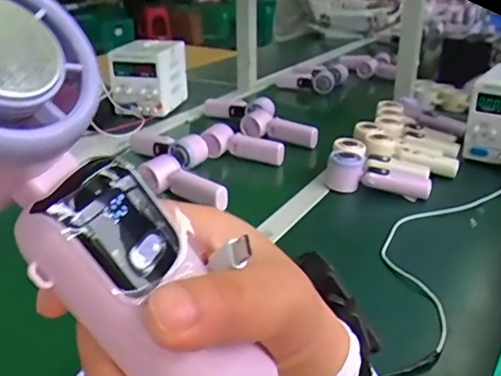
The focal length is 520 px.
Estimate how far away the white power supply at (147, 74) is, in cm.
132.1
